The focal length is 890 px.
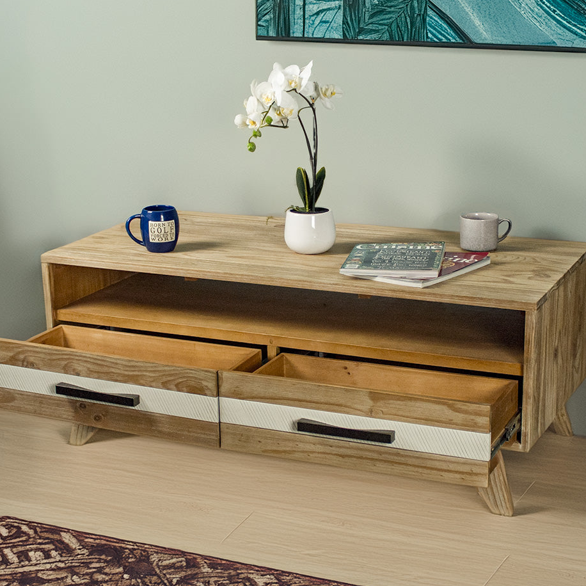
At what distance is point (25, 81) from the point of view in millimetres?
2449

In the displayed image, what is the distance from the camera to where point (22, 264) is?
2605 millimetres

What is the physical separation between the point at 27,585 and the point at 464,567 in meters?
0.79

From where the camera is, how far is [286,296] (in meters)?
2.23

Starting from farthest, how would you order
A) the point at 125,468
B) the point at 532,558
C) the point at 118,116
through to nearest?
the point at 118,116 → the point at 125,468 → the point at 532,558

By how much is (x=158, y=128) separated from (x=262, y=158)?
0.30 meters

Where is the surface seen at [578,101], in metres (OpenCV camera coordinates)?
(0.63, -0.43, 1.97)

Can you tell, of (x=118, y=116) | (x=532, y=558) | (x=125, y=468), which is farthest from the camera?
(x=118, y=116)

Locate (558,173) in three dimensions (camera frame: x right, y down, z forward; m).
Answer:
(0.61, -0.27, 2.03)

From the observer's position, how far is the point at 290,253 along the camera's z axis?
1971mm

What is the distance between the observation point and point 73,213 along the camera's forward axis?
2.51 meters

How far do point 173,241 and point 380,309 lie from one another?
519 mm

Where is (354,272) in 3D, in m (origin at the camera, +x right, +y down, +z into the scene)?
(0.12, -0.04, 1.78)

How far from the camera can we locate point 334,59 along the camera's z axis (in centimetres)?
214

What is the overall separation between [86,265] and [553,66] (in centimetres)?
113

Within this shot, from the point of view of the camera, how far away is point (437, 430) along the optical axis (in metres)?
1.64

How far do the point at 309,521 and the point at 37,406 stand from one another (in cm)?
66

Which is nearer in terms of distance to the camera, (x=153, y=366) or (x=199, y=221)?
(x=153, y=366)

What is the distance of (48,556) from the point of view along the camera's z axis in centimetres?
167

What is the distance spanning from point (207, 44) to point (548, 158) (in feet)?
2.92

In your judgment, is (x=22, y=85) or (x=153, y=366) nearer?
(x=153, y=366)

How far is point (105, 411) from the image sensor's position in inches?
75.0
